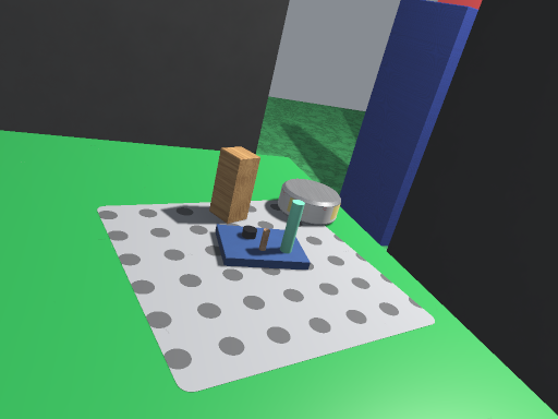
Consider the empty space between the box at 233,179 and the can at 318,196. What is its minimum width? 6.1 cm
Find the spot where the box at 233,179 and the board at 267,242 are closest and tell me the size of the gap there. 2.1 cm
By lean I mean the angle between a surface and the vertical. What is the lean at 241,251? 90 deg
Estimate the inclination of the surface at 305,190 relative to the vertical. 90 deg
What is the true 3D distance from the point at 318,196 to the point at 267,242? 12.9 cm
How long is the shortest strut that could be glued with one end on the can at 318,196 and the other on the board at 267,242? 4.7 cm
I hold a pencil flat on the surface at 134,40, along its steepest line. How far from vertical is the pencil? 0 deg
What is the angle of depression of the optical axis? 24 deg
